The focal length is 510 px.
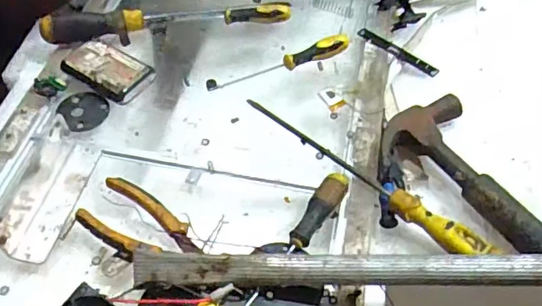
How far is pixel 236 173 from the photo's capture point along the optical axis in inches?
20.97

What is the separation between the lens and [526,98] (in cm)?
57.4

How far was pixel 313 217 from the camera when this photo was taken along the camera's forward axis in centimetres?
46.7

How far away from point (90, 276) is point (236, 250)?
130mm

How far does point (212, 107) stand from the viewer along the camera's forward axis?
0.576 meters

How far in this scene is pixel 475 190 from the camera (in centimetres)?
48.3

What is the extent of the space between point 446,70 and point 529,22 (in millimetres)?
136

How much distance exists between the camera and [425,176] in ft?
1.749

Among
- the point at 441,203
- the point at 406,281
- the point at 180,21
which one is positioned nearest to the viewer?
the point at 406,281

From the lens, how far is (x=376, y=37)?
0.643 meters

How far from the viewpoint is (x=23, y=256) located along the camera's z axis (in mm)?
461

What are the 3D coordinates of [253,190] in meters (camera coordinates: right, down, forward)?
(-0.017, 0.037, 0.509)

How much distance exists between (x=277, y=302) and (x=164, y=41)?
1.210 feet

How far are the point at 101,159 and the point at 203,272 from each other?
0.183 m

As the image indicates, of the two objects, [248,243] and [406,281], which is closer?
[406,281]

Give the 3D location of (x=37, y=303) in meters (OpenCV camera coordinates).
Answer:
(-0.200, 0.129, 0.438)

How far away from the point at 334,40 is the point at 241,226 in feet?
0.877

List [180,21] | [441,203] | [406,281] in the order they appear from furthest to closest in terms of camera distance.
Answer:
[180,21] > [441,203] > [406,281]

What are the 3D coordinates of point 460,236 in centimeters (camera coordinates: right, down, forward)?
(16.9, 7.5, 45.8)

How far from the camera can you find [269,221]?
48.3 centimetres

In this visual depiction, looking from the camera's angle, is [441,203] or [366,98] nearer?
[441,203]

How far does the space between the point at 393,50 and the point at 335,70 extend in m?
0.078

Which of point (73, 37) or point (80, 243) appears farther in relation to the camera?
point (73, 37)
